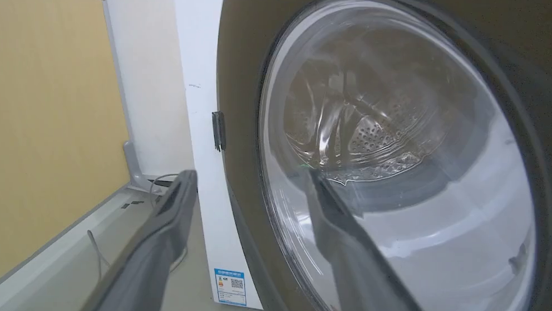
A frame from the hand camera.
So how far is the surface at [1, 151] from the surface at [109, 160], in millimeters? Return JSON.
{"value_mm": 364}

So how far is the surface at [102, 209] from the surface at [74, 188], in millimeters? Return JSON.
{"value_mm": 175}

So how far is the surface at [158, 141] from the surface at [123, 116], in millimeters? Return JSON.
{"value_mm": 166}

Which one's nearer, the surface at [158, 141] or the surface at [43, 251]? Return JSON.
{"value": "surface at [43, 251]"}

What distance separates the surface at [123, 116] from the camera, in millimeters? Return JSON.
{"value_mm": 1021}

